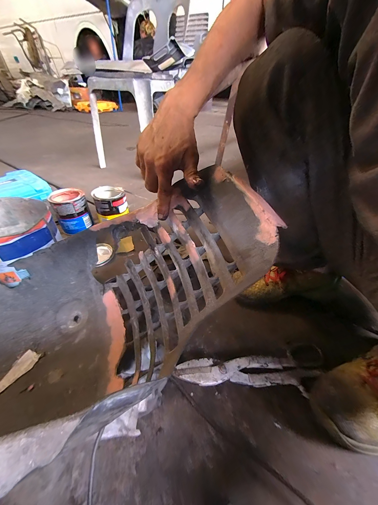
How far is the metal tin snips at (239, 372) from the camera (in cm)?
35.5
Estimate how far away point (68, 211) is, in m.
0.620
